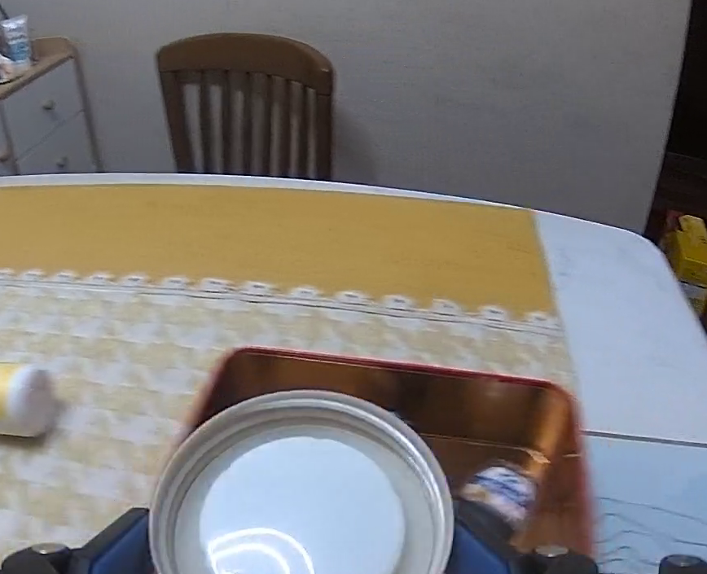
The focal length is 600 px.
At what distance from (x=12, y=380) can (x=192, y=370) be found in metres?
0.12

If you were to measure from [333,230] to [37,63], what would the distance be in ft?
3.19

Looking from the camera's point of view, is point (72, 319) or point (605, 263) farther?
point (605, 263)

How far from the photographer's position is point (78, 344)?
406mm

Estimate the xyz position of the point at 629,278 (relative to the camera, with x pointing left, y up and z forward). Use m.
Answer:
(-0.237, 0.014, 0.487)

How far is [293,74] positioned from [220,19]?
25.3cm

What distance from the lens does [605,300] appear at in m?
0.46

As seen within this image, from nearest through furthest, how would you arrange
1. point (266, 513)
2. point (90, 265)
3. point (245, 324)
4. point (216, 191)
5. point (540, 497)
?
point (266, 513), point (540, 497), point (245, 324), point (90, 265), point (216, 191)

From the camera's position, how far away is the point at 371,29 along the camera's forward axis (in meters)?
1.13

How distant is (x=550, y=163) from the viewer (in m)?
1.25

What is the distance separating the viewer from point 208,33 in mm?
1168

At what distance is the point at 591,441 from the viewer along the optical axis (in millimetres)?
343

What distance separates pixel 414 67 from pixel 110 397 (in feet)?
3.27

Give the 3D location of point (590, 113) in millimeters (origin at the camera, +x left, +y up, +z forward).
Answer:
(-492, 373, 1167)

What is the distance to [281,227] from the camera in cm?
53.0

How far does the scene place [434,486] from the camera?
0.417 feet

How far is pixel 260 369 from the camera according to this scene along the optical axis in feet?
1.03

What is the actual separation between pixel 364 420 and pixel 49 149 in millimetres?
1226

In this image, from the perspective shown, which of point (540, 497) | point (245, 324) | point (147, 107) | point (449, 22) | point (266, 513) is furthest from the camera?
point (147, 107)

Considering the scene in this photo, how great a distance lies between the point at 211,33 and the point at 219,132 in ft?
0.72

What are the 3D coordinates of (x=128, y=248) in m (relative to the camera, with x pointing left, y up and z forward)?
(0.196, 0.038, 0.509)

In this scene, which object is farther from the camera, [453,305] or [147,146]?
[147,146]

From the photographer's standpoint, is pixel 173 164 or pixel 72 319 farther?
pixel 173 164
